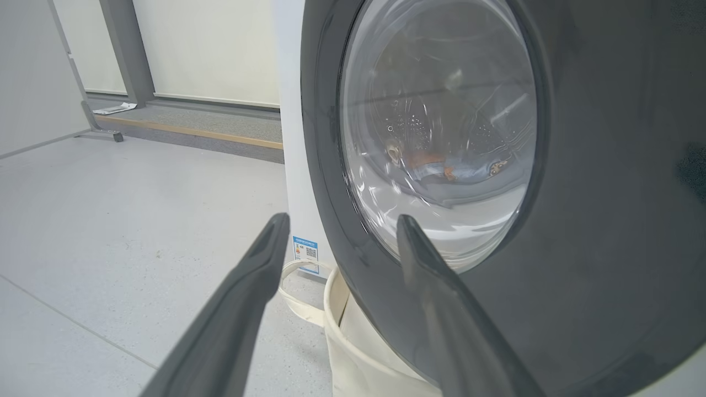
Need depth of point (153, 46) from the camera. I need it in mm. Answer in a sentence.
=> The z-distance from the camera to point (153, 46) is 1709 mm.
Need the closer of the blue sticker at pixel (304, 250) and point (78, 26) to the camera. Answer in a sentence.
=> When the blue sticker at pixel (304, 250) and point (78, 26) are compared by distance to the camera, the closer is the blue sticker at pixel (304, 250).
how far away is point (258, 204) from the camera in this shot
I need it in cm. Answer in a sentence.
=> In camera coordinates, point (258, 204) has a depth of 105.9 cm.
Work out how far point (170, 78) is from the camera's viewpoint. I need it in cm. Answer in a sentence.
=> Point (170, 78) has a depth from the camera of 180.0 cm.
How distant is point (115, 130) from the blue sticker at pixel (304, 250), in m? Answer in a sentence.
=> The real-world distance between the blue sticker at pixel (304, 250) and point (115, 130) is approximately 1.772 m.
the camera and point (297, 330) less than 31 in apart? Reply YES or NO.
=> YES
